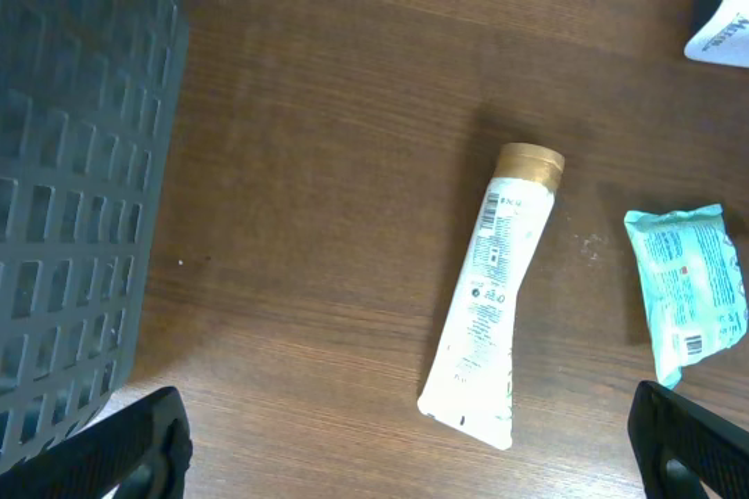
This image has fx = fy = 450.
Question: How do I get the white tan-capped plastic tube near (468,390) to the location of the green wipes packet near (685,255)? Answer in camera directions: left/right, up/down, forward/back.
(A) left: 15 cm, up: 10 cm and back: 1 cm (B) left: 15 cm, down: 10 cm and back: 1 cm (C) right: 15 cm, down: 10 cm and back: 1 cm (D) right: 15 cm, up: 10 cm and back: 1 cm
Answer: (D) right: 15 cm, up: 10 cm and back: 1 cm

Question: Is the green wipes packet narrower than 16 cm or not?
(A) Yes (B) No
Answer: (A) Yes

